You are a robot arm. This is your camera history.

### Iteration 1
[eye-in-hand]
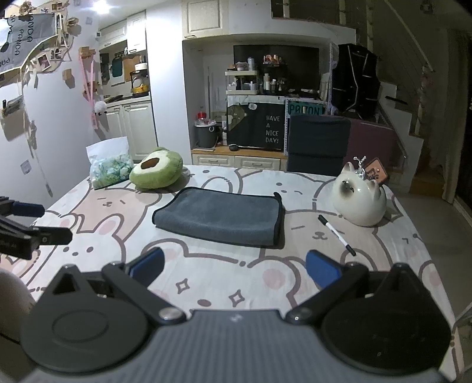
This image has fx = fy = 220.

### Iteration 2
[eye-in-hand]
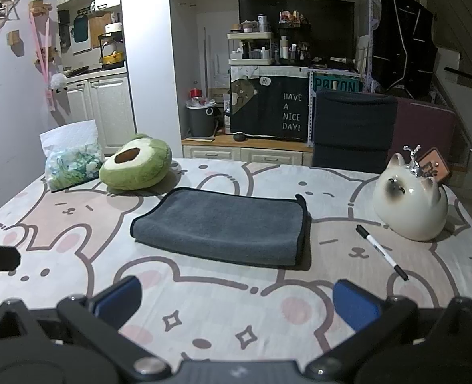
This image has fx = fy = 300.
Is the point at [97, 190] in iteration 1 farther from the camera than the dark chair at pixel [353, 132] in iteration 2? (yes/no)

No.

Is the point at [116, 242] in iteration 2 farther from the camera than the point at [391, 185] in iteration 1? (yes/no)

No.

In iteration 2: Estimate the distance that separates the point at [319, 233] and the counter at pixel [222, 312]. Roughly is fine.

24 cm.

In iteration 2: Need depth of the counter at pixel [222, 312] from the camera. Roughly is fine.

38 cm.

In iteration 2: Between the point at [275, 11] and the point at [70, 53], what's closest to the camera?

The point at [275, 11].

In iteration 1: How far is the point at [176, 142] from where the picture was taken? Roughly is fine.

244 cm.

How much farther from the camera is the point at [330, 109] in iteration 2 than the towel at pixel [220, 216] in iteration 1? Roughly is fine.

71 cm.

